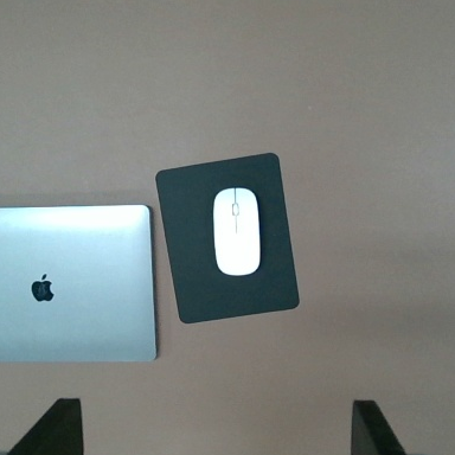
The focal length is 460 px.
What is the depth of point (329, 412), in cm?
63.2
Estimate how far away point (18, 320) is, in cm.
62.0
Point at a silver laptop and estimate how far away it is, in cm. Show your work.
Position in the image: (37, 283)
Opposite edges: (39, 208), (42, 361)
Size in the image = sqrt((42 - 39)^2 + (361 - 208)^2) = 153 px
Real size ≈ 20.8 cm
Depth = focal length * real size / size in the image = 460 * 20.8 / 153 = 62.5 cm
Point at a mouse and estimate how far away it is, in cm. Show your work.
Position in the image: (235, 204)
Opposite edges: (236, 187), (236, 275)
Size in the image = 275 - 187 = 88 px
Real size ≈ 11.3 cm
Depth = focal length * real size / size in the image = 460 * 11.3 / 88 = 59.1 cm
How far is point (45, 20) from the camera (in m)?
0.588
